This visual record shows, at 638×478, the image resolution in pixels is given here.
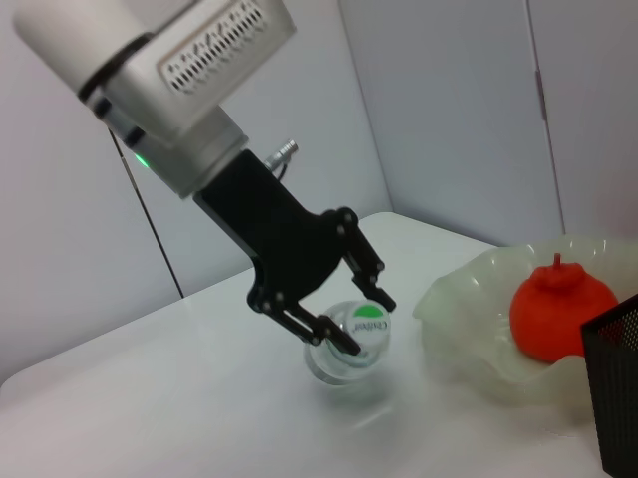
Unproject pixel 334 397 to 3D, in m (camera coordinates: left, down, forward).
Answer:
(-0.008, 0.141, 0.543)

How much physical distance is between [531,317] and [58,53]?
0.392m

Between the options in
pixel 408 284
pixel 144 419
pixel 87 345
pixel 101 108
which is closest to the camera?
pixel 101 108

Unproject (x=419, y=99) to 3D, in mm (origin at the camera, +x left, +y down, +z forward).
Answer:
(-119, -181, 773)

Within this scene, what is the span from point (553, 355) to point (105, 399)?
1.522ft

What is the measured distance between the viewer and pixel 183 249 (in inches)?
34.47

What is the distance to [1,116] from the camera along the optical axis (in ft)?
2.451

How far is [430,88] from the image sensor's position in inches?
29.02

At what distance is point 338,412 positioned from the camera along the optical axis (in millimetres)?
522

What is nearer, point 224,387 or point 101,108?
point 101,108

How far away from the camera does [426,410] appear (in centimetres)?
49.1

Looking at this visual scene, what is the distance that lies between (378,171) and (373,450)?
570 millimetres

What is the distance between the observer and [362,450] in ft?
1.541

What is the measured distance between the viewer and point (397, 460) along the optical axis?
1.470ft

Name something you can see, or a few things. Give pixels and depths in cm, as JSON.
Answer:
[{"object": "bottle", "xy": [348, 359], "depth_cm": 44.4}, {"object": "orange", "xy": [558, 308], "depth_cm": 48.6}]

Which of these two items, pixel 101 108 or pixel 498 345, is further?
pixel 498 345

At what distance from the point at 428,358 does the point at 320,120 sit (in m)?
0.466

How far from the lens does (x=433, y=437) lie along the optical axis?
1.509 ft
